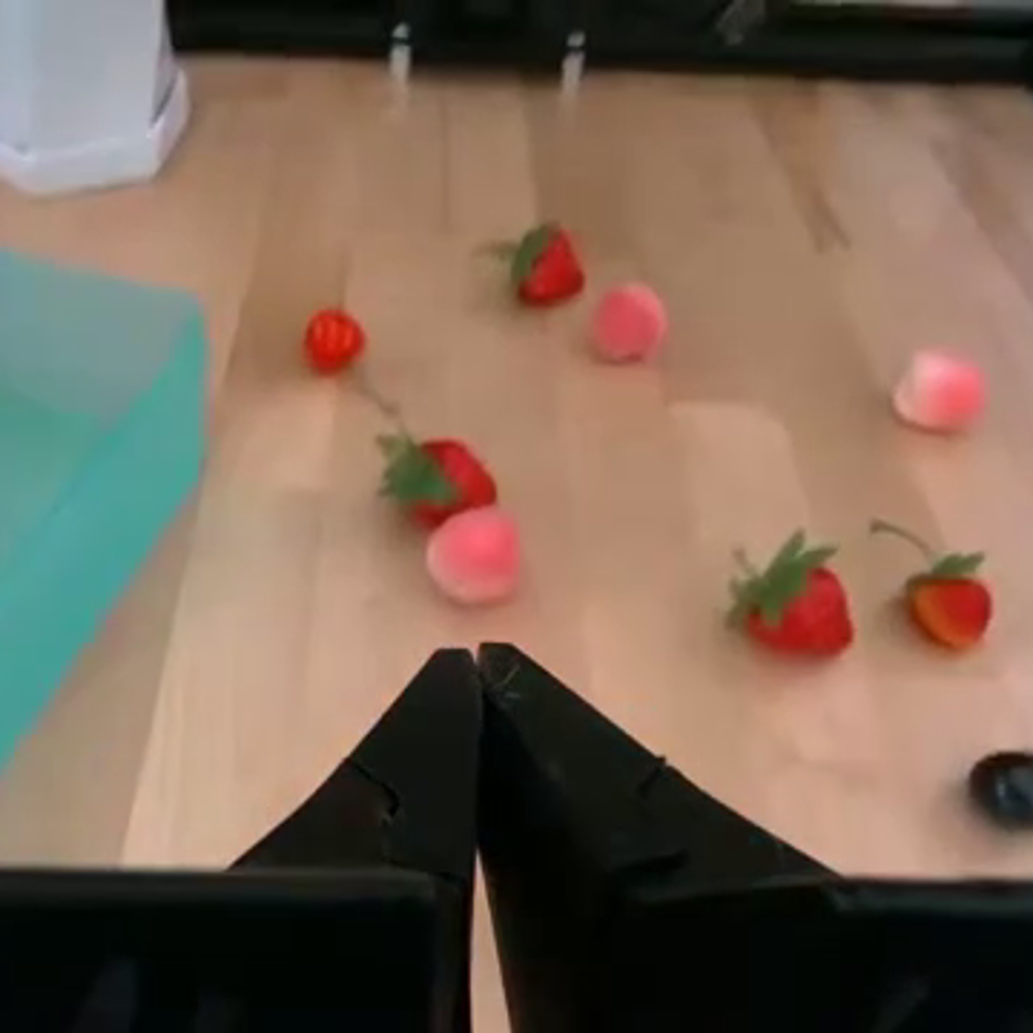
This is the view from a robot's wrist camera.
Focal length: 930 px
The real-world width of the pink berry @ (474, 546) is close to 0.03 m.
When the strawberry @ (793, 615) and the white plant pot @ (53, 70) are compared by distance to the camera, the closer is the strawberry.
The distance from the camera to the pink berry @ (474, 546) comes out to 0.31 m.
